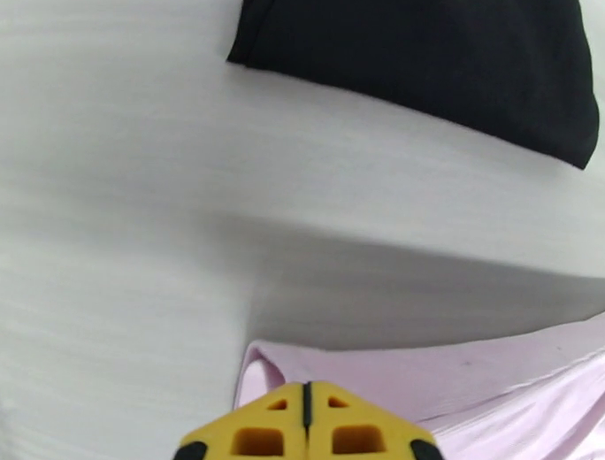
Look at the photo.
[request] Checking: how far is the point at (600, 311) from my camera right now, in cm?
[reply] Approximately 21.7 cm.
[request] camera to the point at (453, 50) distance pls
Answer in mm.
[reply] Approximately 150 mm.
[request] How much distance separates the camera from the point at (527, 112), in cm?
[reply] Approximately 16.3 cm.
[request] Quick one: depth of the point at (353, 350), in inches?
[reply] Approximately 6.8 in.
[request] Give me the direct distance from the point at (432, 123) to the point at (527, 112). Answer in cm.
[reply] Approximately 5.7 cm.
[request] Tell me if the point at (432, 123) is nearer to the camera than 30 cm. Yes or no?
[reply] Yes.
